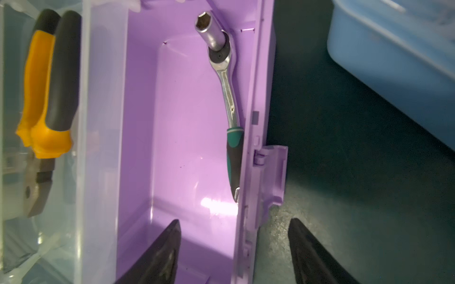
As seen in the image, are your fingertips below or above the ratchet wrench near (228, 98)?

Below.

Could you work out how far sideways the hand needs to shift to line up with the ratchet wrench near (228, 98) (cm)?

Left by 0.1 cm.

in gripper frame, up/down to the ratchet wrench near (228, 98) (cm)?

Up by 5.4 cm.

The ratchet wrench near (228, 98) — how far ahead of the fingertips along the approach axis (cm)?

About 9.0 cm.

